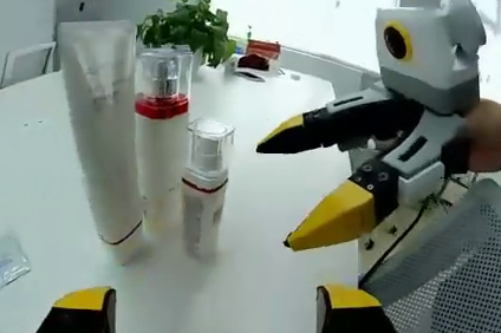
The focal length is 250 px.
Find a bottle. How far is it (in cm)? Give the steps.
Position in the image: (205, 180)
Opposite edges: (182, 185), (225, 190)
Span in pixels = √((225 − 182)² + (190 − 185)²) = 43 px
Actual span ≈ 3.1 cm
Distance = focal length × actual span ÷ span in pixels = 250 × 3.1 ÷ 43 = 18.0 cm
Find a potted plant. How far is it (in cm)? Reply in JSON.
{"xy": [194, 26], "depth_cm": 76.1}
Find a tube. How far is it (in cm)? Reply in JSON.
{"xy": [97, 50], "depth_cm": 11.1}
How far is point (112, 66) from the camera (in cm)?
12.6
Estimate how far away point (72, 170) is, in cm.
30.7
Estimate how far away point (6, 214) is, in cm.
21.5
